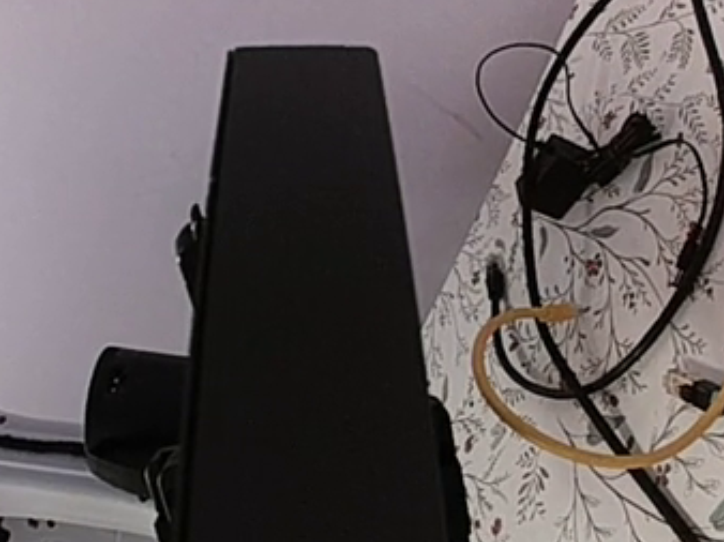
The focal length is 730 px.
camera distance: the surface at (538,474) less than the surface at (699,309)?
A: Yes B: No
B: No
Could you estimate how far the surface at (230,510) is from the camera?
A: 14.2 centimetres B: 1.4 centimetres C: 3.0 centimetres D: 6.5 centimetres
D: 6.5 centimetres
From the surface at (230,510), how far is the surface at (101,435)?
A: 11.8 centimetres B: 24.9 centimetres
B: 24.9 centimetres
is the surface at (170,448) closer than 50 centimetres to the camera
A: No B: Yes
B: Yes
What's the z-distance of the surface at (71,493) from the camera?
A: 116.9 centimetres B: 52.0 centimetres C: 78.0 centimetres D: 34.6 centimetres
D: 34.6 centimetres
From where this photo was taken, how far away is the surface at (101,435)?
A: 41.1 centimetres B: 14.3 centimetres C: 28.9 centimetres D: 20.3 centimetres
C: 28.9 centimetres
